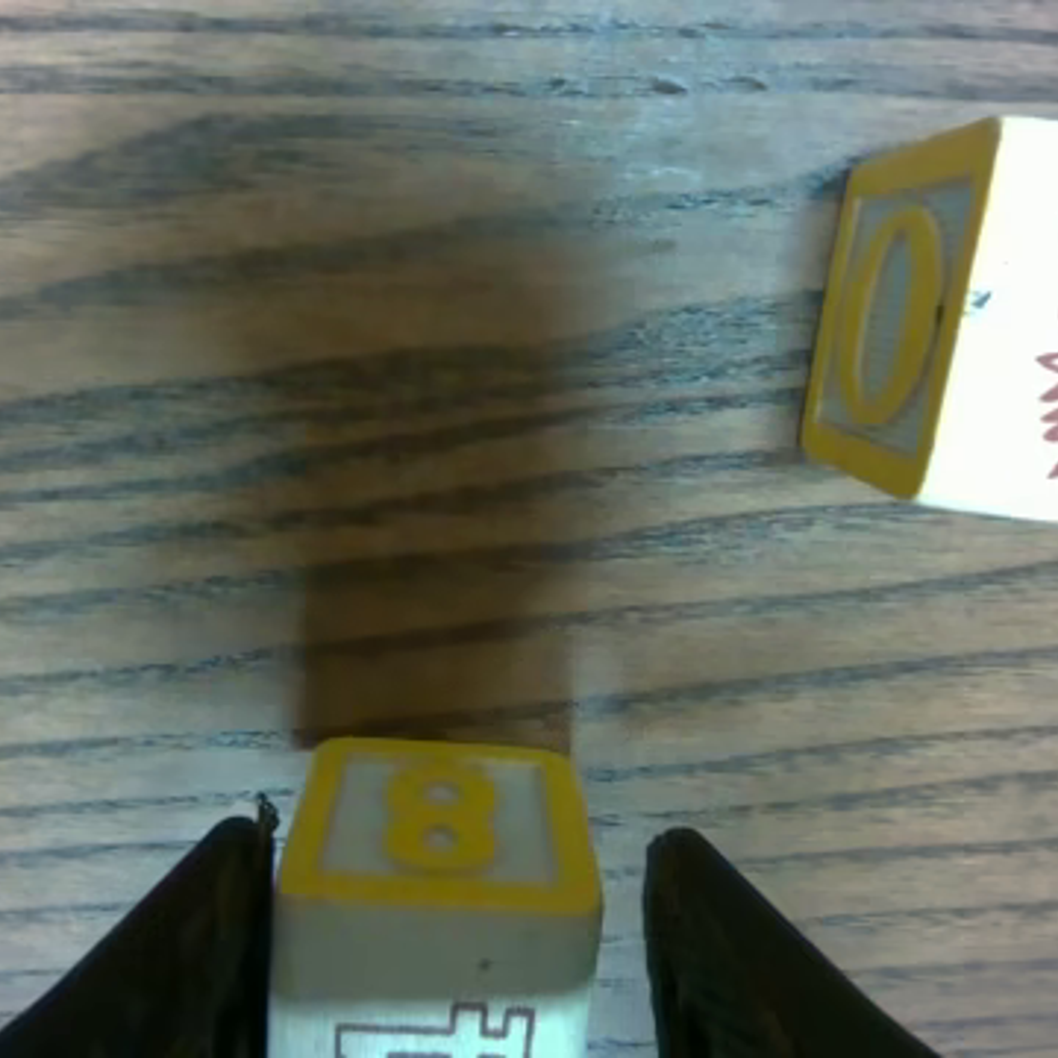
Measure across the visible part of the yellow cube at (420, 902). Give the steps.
Real span ≈ 2.7 cm
Edges: (278, 895), (601, 911)
Span in pixels = √((601 − 278)² + (911 − 895)²) = 323 px
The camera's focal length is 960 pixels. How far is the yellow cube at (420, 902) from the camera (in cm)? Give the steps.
Depth = focal length × real span / span in pixels = 960 × 2.7 / 323 = 8.0 cm
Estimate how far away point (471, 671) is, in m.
0.109
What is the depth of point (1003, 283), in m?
0.071
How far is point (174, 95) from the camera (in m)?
0.094
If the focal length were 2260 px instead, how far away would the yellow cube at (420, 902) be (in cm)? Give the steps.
Depth = focal length × real span / span in pixels = 2260 × 2.7 / 323 = 18.9 cm
